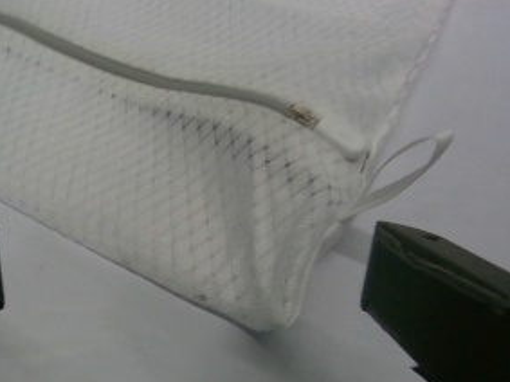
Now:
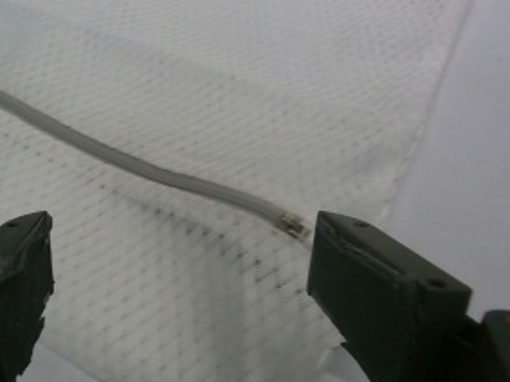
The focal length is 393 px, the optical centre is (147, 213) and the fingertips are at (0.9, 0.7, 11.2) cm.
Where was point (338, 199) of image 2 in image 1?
[348, 97]
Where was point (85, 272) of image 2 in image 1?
[98, 166]
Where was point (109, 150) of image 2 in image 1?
[119, 65]
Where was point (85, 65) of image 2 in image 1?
out of view
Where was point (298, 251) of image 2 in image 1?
[307, 137]
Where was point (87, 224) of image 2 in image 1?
[99, 127]
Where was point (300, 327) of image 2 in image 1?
[309, 195]
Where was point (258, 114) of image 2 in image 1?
[268, 29]
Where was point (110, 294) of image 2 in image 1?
[122, 184]
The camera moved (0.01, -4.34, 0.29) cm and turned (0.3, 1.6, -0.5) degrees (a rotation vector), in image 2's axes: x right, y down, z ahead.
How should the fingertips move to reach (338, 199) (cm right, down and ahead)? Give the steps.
Same point in image 1: (348, 97)
Lens distortion: small
Corrected for the turn = (348, 97) rotated by (-0.3, -1.6, 0.5) degrees = (335, 102)
Parallax in y = 102 − 199 = -97 px
Pixels from centre = 102 − 213 = -111 px
Depth = (focal length × move down − pixels from centre × move ahead) ÷ parallax = (393 × (-4.34) − (-111) × 0.29) ÷ (-97) = (-1705.62 − (-32.19)) ÷ (-97) = -1673.43 ÷ (-97) = 17.3 cm
Right of the camera = (x − centre x) × depth ÷ focal length = (338 − 147) × 17.3 ÷ 393 = 8.4 cm
Down from the camera = (y − centre y) × depth ÷ focal length = (199 − 213) × 17.3 ÷ 393 = -0.6 cm
From the fingertips = (right, down, depth) − fingertips = (8.4, -0.6, 17.3) − (0.9, 0.7, 11.2) = (7.5, -1.3, 6.1) cm
If I closed now, would that point be between the fingertips? no
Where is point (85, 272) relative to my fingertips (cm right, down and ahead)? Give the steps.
Same point in image 1: (98, 166)
Lens distortion: small
Corrected for the turn = (98, 166) rotated by (-0.3, -1.6, 0.5) degrees = (87, 167)
Parallax in y = 167 − 272 = -105 px
Pixels from centre = 167 − 213 = -46 px
Depth = (focal length × move down − pixels from centre × move ahead) ÷ parallax = (393 × (-4.34) − (-46) × 0.29) ÷ (-105) = (-1705.62 − (-13.34)) ÷ (-105) = -1692.28 ÷ (-105) = 16.1 cm
Right of the camera = (x − centre x) × depth ÷ focal length = (85 − 147) × 16.1 ÷ 393 = -2.5 cm
Down from the camera = (y − centre y) × depth ÷ focal length = (272 − 213) × 16.1 ÷ 393 = 2.4 cm
From the fingertips = (right, down, depth) − fingertips = (-2.5, 2.4, 16.1) − (0.9, 0.7, 11.2) = (-3.4, 1.7, 4.9) cm
If I closed now, would that point be between the fingertips? no
